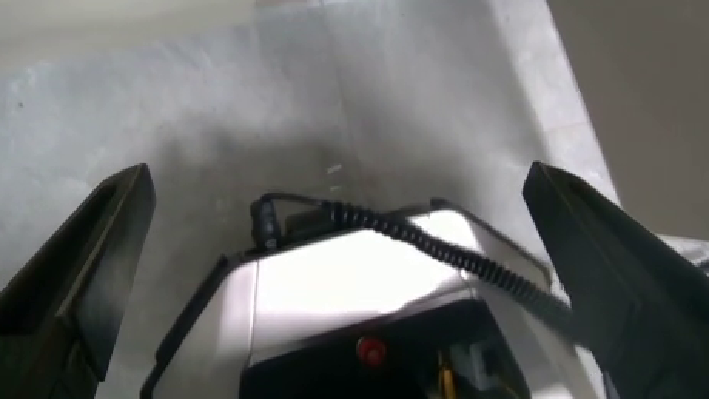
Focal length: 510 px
For point (14, 231) versus point (65, 2), closer to the camera is point (65, 2).
Relative to the camera, point (497, 151) sits at a depth of 79.2 centimeters.
The camera depth at point (426, 219) is 50.6 centimeters.
From point (312, 392) to point (153, 128) it is 39.0 centimeters.
The camera's distance to point (312, 392) comes out to 48.1 centimeters.
